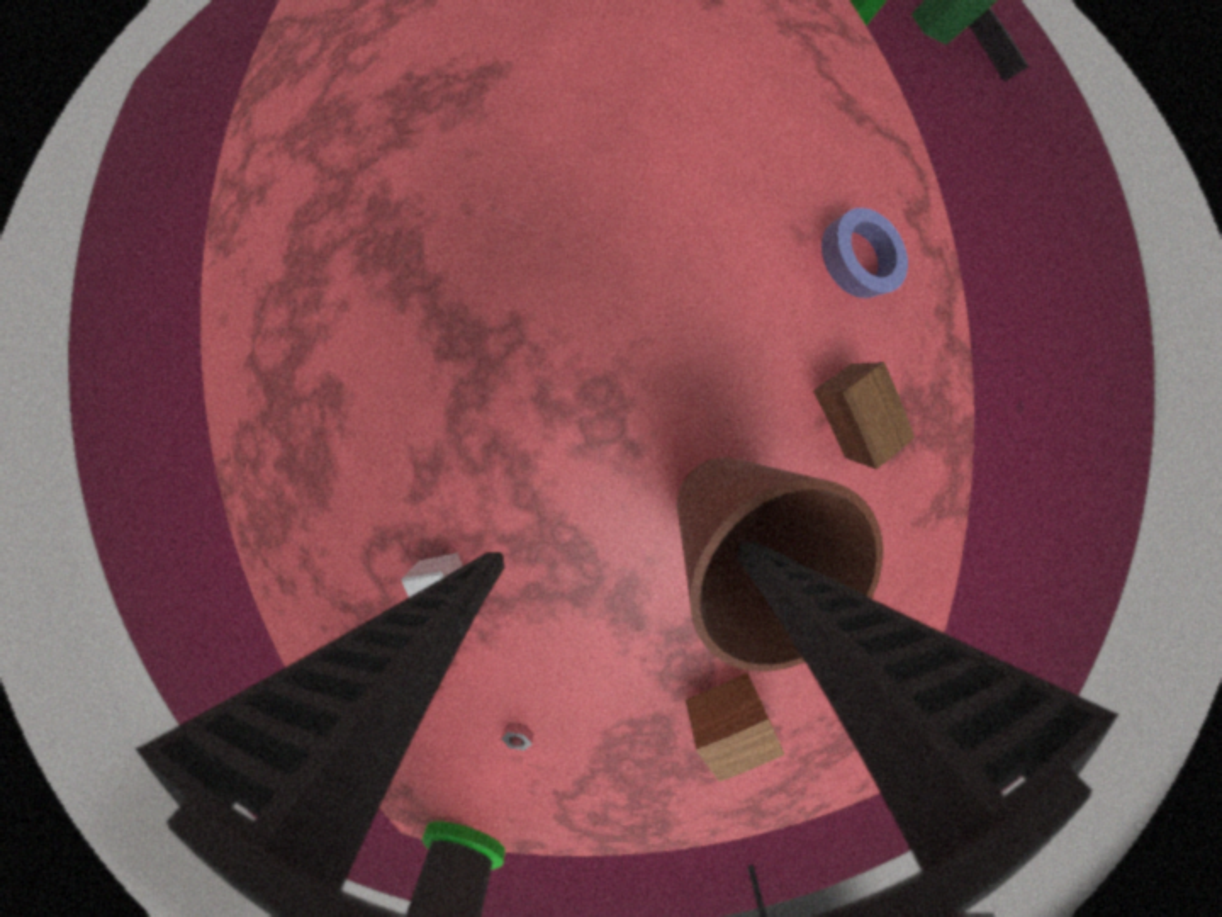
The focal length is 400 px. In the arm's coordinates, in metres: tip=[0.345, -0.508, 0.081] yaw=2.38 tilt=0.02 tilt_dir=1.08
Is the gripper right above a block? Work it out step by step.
Block: pixel (866, 413)
Spot straight below the gripper: (617, 491)
Gap right in the picture ~ 0.120 m
Gap up in the picture ~ 0.040 m
Picture right, in the arm's axes = (cos(yaw), sin(yaw)) = (cos(2.38), sin(2.38)) = (-0.724, 0.690)
Picture up, in the arm's axes = (-sin(yaw), cos(yaw)) = (-0.690, -0.724)
Move = gap right * picture right + gap up * picture up = 0.120 * (-0.724, 0.690) + 0.040 * (-0.690, -0.724) = (-0.114, 0.054) m
Goal = tip + move = (0.345, -0.508) + (-0.114, 0.054) = (0.231, -0.454) m
Length of the move = sqrt((-0.114)**2 + 0.054**2) = 0.126 m
Lined up (within 0.02 m)? 0.126 >= 0.02, so no
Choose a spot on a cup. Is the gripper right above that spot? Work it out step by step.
Cup: pixel (779, 527)
Spot straight below the gripper: (617, 491)
Gap right in the picture ~ 0.077 m
Gap up in the picture ~ -0.015 m
Picture right, in the arm's axes = (cos(yaw), sin(yaw)) = (cos(2.38), sin(2.38)) = (-0.724, 0.690)
Picture up, in the arm's axes = (-sin(yaw), cos(yaw)) = (-0.690, -0.724)
Move = gap right * picture right + gap up * picture up = 0.077 * (-0.724, 0.690) + (-0.015) * (-0.690, -0.724) = (-0.045, 0.064) m
Goal = tip + move = (0.345, -0.508) + (-0.045, 0.064) = (0.300, -0.444) m
Length of the move = sqrt((-0.045)**2 + 0.064**2) = 0.078 m
Lined up (within 0.02 m)? 0.078 >= 0.02, so no
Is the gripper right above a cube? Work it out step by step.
Cube: pixel (732, 729)
Spot straight below the gripper: (617, 491)
Gap right in the picture ~ 0.060 m
Gap up in the picture ~ -0.135 m
Picture right, in the arm's axes = (cos(yaw), sin(yaw)) = (cos(2.38), sin(2.38)) = (-0.724, 0.690)
Picture up, in the arm's axes = (-sin(yaw), cos(yaw)) = (-0.690, -0.724)
Move = gap right * picture right + gap up * picture up = 0.060 * (-0.724, 0.690) + (-0.135) * (-0.690, -0.724) = (0.050, 0.139) m
Goal = tip + move = (0.345, -0.508) + (0.050, 0.139) = (0.395, -0.369) m
Length of the move = sqrt(0.050**2 + 0.139**2) = 0.148 m
Lined up (within 0.02 m)? 0.148 >= 0.02, so no
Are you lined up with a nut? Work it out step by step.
Nut: pixel (515, 741)
Spot straight below the gripper: (617, 491)
Gap right in the picture ~ -0.080 m
Gap up in the picture ~ -0.181 m
Picture right, in the arm's axes = (cos(yaw), sin(yaw)) = (cos(2.38), sin(2.38)) = (-0.724, 0.690)
Picture up, in the arm's axes = (-sin(yaw), cos(yaw)) = (-0.690, -0.724)
Move = gap right * picture right + gap up * picture up = -0.080 * (-0.724, 0.690) + (-0.181) * (-0.690, -0.724) = (0.183, 0.076) m
Goal = tip + move = (0.345, -0.508) + (0.183, 0.076) = (0.528, -0.432) m
Length of the move = sqrt(0.183**2 + 0.076**2) = 0.198 m
Lined up (within 0.02 m)? 0.198 >= 0.02, so no
